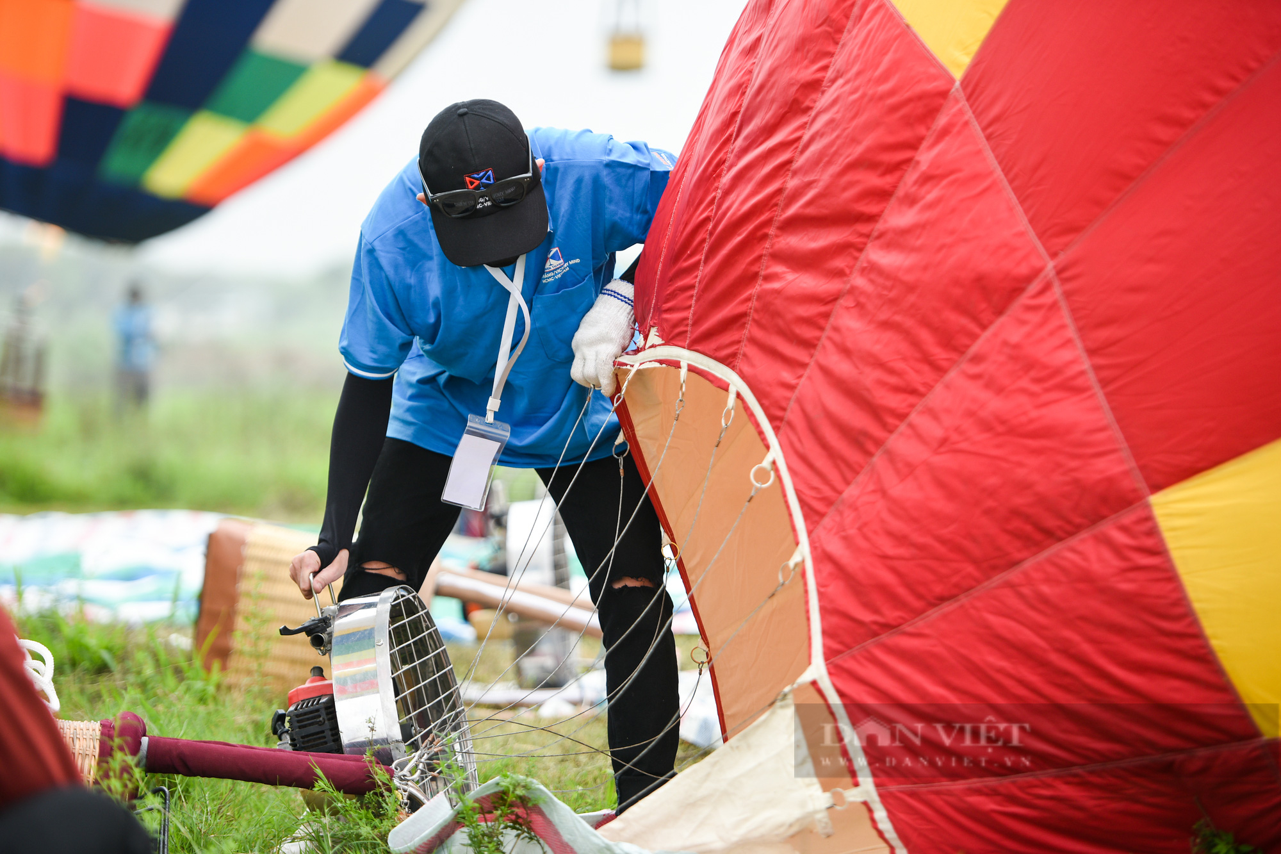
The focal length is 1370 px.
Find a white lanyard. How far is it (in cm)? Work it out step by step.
Location: (507, 332)
Edge pixels: (492, 422), (517, 258)
Size in the image = √((517 − 492)² + (422 − 258)²) = 166 px
Actual size ≈ 27.9 cm
Depth = focal length × actual size ÷ size in the image = 1370 × 27.9 ÷ 166 = 230.3 cm
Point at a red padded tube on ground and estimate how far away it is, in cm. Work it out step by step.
Location: (257, 764)
Edge pixels: (147, 754), (388, 772)
Size in the image = √((388 − 147)² + (772 − 754)²) = 242 px
Actual size ≈ 35.1 cm
Depth = focal length × actual size ÷ size in the image = 1370 × 35.1 ÷ 242 = 198.7 cm
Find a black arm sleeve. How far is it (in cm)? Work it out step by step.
Location: (352, 458)
Edge pixels: (326, 566), (370, 381)
Size in the image = √((370 − 326)² + (566 − 381)²) = 190 px
Actual size ≈ 32.7 cm
Depth = focal length × actual size ÷ size in the image = 1370 × 32.7 ÷ 190 = 235.8 cm
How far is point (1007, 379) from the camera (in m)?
1.751
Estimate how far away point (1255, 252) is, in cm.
164.3
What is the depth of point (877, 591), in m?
1.807
